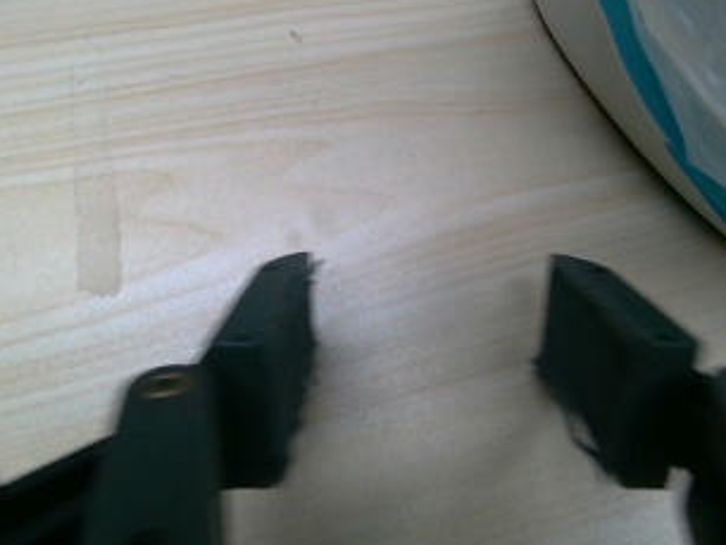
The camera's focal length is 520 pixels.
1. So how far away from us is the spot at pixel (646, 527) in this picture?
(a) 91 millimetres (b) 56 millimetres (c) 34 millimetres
a
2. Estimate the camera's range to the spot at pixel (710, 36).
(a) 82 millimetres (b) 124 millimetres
a
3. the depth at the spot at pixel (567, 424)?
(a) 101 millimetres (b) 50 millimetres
a
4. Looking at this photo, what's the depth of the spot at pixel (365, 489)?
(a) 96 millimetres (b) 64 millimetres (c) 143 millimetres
a
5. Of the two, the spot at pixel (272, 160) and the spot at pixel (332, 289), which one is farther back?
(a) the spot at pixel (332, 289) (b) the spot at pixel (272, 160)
b
